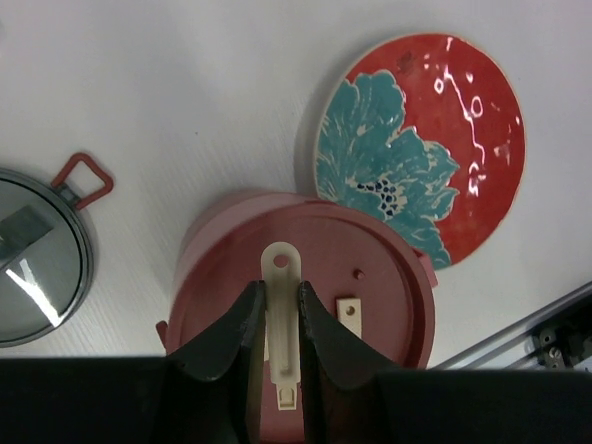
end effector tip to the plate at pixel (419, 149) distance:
273 millimeters
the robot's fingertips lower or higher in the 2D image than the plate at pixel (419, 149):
lower
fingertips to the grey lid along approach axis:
88 millimeters
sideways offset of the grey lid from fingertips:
182 millimeters left
